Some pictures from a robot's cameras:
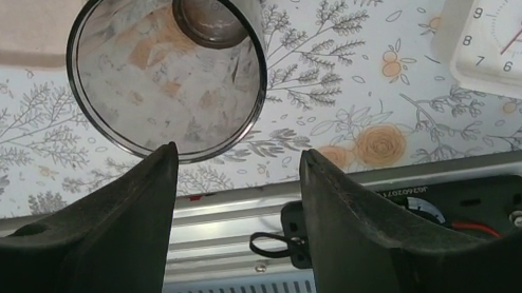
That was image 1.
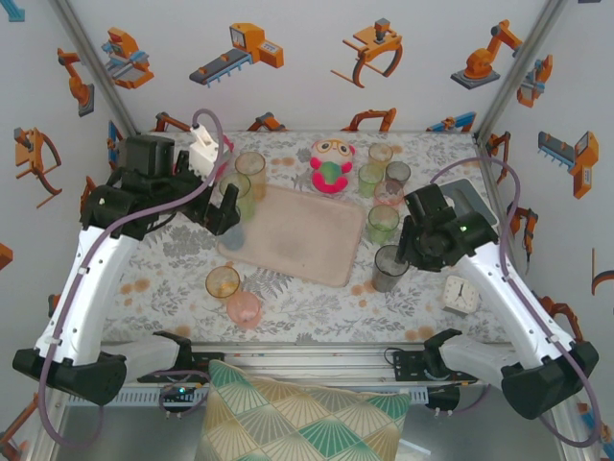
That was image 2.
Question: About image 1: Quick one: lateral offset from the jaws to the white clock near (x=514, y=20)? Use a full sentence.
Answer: Measured left/right from the fingertips, the white clock near (x=514, y=20) sits 0.166 metres right.

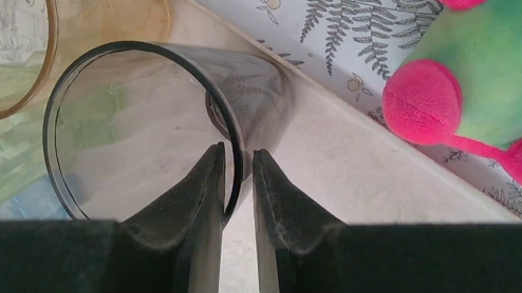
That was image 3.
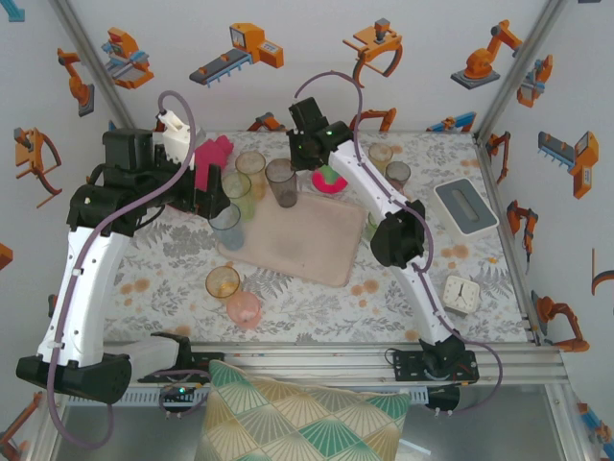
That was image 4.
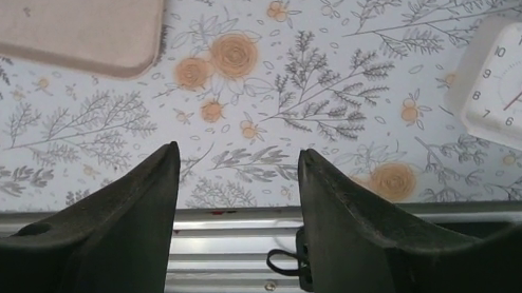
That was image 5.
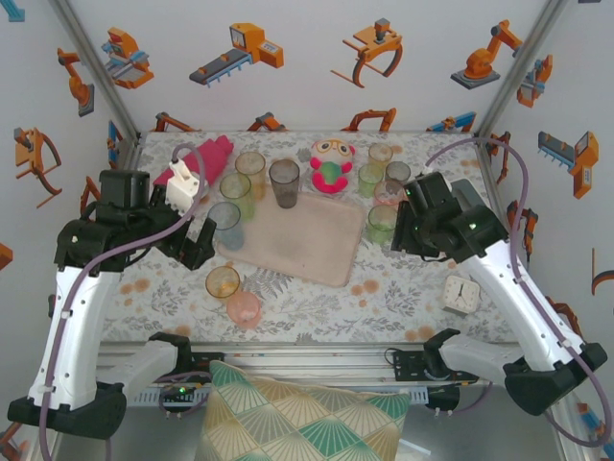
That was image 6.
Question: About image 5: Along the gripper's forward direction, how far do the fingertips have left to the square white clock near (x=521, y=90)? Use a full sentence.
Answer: The approach-axis offset between the TCP and the square white clock near (x=521, y=90) is 0.122 metres.

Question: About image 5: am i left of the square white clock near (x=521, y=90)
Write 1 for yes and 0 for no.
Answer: 1

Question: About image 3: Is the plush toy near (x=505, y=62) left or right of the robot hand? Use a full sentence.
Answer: To bring the tool in line with the plush toy near (x=505, y=62), nudge it right.

